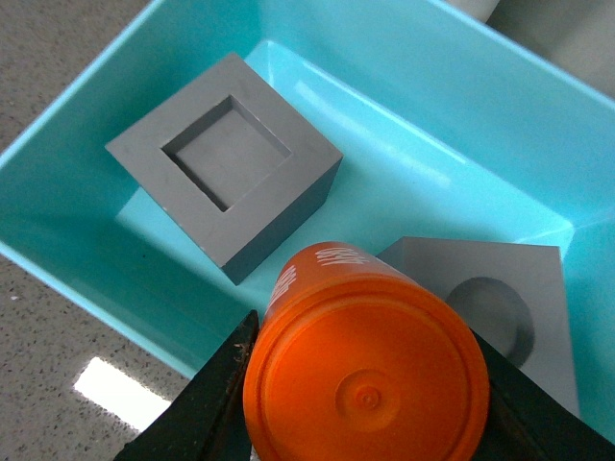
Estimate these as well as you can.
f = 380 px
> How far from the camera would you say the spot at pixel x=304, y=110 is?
30.4 centimeters
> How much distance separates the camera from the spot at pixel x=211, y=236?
19.1 centimeters
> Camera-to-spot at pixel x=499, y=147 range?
27.8 centimeters
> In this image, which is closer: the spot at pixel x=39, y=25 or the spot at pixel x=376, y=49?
The spot at pixel x=376, y=49
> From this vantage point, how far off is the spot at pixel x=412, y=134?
30.8 centimeters
